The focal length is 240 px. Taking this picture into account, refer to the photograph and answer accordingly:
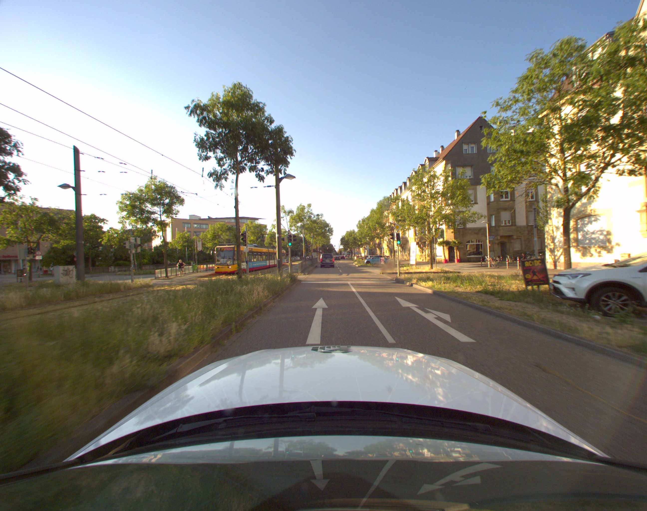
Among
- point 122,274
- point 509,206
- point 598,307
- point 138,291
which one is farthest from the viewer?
point 509,206

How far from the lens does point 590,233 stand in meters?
16.2

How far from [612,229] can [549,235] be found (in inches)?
177

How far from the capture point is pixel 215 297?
22.2ft

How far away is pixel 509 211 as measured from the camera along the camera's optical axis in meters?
34.1

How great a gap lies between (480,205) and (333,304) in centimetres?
3585

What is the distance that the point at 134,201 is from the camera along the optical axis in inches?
776

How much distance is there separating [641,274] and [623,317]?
4.71 ft

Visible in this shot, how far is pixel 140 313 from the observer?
5.31 meters

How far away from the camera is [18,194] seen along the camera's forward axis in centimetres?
1009

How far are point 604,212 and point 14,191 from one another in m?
30.8

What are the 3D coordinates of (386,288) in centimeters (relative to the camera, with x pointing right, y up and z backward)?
(276, -159, -1145)

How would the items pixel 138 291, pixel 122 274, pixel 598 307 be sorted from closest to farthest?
1. pixel 598 307
2. pixel 138 291
3. pixel 122 274

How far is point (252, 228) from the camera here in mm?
43859

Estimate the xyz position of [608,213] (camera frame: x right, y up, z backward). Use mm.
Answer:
(17323, 2493, -14946)

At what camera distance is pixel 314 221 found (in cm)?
3109

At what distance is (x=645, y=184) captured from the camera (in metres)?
13.0

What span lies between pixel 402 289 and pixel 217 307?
799 centimetres

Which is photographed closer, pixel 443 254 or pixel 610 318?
pixel 610 318

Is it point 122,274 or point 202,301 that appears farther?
point 122,274

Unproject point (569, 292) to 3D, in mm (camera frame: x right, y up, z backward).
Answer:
(6205, -974, -6223)

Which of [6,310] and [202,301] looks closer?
[202,301]

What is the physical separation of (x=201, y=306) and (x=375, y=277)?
1280cm
